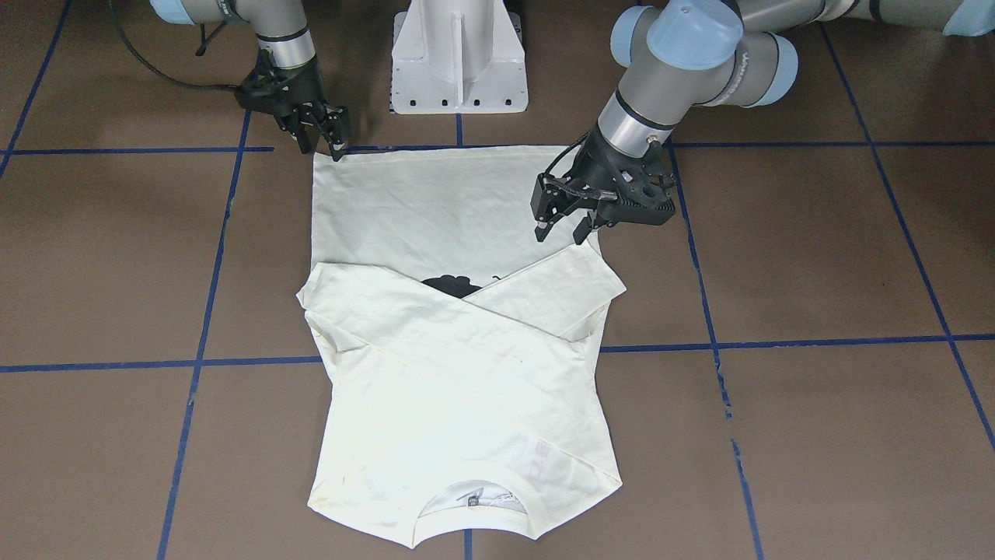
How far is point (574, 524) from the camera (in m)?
0.74
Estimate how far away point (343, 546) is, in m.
0.72
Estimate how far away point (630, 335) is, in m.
0.86
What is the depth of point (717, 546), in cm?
72.9
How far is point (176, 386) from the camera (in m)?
0.79
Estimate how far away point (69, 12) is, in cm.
109.2
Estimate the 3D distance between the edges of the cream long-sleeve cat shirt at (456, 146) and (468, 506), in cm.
61.4
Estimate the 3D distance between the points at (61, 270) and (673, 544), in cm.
102.1
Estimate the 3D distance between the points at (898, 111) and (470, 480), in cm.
110.2
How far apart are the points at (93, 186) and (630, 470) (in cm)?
100.5
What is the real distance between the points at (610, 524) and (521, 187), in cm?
56.6
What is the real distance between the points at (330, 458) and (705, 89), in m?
0.66
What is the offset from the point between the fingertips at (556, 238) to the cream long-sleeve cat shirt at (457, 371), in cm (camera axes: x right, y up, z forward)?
-14.3, -19.5, 7.9
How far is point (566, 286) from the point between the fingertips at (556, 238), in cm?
16.6
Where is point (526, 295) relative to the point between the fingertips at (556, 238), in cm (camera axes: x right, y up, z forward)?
-3.5, -8.2, 14.0
